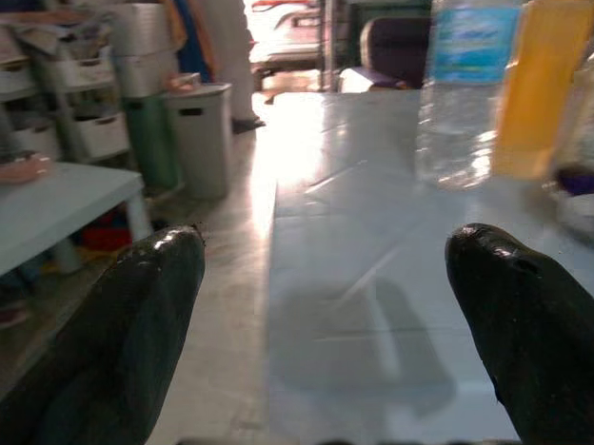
> What is the true 3D distance from the spot at pixel 312,412 to the spot at pixel 339,276 in cm? Number only.
8.9
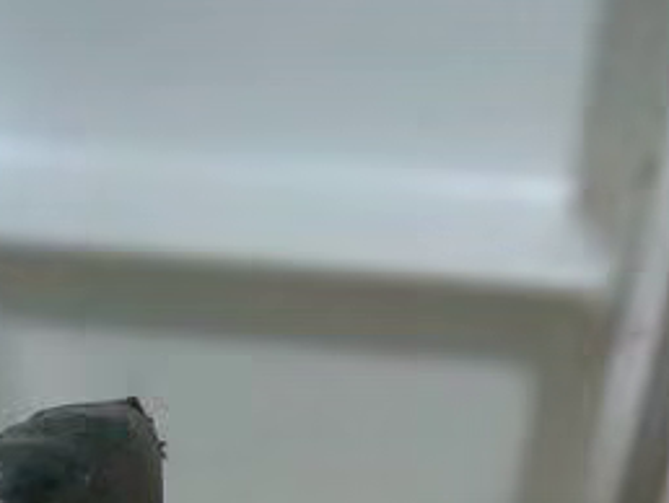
> What is the true 3D distance from the spot at pixel 522,488 to the spot at pixel 81,496 in cm? Number only.
52.8
